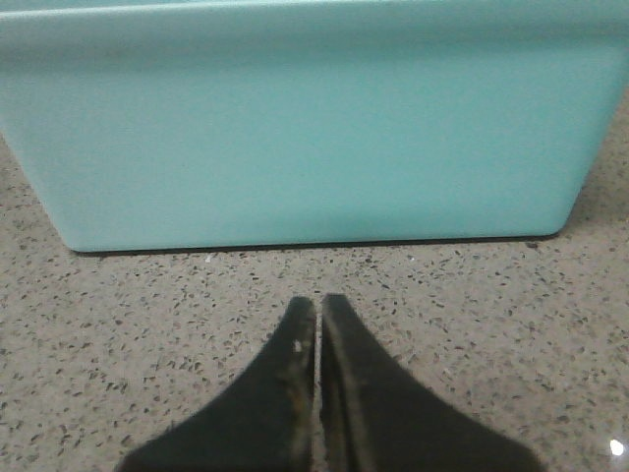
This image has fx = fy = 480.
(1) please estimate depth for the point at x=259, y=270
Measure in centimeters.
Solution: Approximately 20.4 cm
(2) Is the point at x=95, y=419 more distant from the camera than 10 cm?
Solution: Yes
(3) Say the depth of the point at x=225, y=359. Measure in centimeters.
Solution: Approximately 16.8 cm
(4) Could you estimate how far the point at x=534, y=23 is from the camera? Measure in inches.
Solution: Approximately 5.9 in
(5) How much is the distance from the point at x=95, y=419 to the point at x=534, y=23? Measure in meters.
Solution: Approximately 0.182 m
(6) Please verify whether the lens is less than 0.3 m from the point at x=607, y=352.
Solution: Yes
